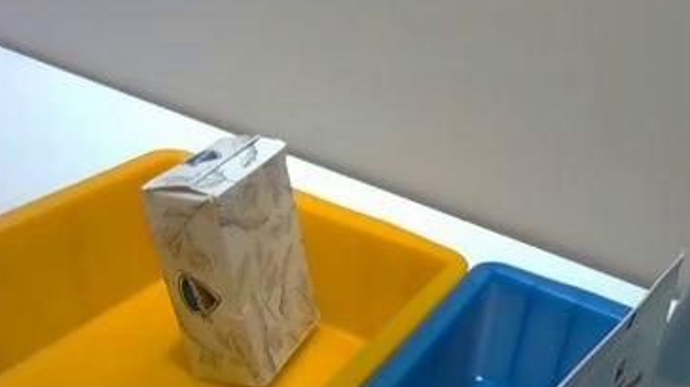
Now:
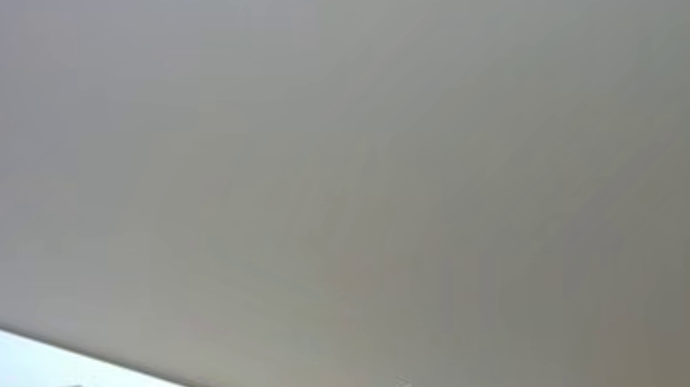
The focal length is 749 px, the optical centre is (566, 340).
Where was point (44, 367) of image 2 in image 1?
[157, 132]
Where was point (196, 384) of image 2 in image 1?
[342, 167]
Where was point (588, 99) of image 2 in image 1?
out of view
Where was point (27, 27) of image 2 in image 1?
out of view
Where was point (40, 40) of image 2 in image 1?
out of view
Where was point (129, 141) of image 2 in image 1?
out of view
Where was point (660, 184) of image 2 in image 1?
out of view
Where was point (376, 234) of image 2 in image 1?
out of view
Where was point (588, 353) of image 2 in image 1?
out of view
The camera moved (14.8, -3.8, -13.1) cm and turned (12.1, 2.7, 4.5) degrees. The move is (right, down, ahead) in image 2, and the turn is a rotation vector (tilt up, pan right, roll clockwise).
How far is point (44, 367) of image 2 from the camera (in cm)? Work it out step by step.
Same point in image 1: (157, 132)
Lens distortion: too large to triangulate
Depth by eye ≈ 70.0 cm
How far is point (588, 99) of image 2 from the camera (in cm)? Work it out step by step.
Same point in image 1: out of view, so can't triangulate
Depth by eye ≈ 50.4 cm
